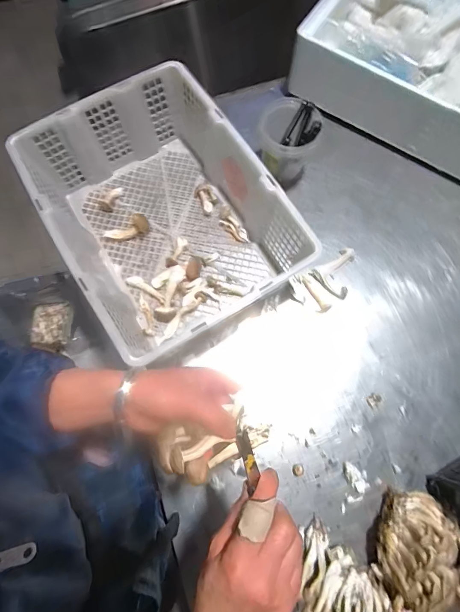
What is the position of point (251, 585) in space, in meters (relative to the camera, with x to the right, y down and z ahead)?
(0.017, 0.220, 0.262)

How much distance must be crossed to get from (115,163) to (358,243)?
0.570 metres

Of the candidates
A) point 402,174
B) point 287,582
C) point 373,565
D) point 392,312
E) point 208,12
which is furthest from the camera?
point 208,12

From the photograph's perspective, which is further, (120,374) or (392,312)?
(392,312)

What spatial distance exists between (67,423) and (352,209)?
2.270 feet

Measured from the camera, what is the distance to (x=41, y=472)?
1.023ft

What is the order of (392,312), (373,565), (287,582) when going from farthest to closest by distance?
(392,312) → (373,565) → (287,582)

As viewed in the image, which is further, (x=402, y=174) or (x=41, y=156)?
(x=402, y=174)

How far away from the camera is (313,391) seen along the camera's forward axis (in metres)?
0.648

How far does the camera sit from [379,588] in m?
0.510

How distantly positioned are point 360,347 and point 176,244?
0.428 meters

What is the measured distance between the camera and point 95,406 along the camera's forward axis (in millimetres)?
312

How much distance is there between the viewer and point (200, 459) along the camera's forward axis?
0.991ft

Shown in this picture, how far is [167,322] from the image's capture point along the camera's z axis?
0.652 metres

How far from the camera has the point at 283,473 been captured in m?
0.583

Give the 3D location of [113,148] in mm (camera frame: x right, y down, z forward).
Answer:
(-252, -340, 721)

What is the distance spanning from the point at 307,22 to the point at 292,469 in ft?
3.049

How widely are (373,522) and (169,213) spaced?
0.701 m

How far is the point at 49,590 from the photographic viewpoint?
0.769 feet

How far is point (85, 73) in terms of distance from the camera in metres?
1.196

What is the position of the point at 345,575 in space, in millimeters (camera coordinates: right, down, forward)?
(178, 416, 515)

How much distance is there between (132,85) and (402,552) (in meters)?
0.905
